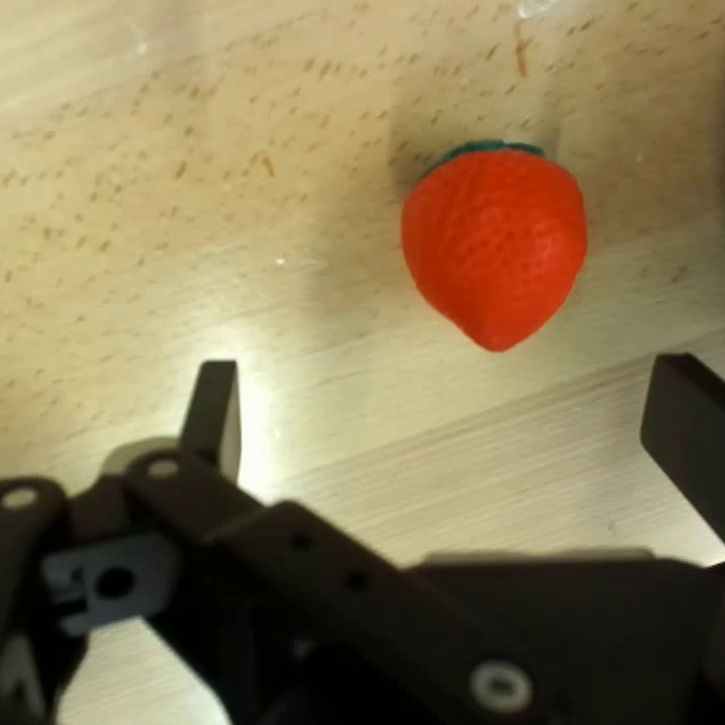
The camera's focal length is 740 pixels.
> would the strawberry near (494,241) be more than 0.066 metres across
No
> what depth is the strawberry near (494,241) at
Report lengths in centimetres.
Maybe 16 centimetres.
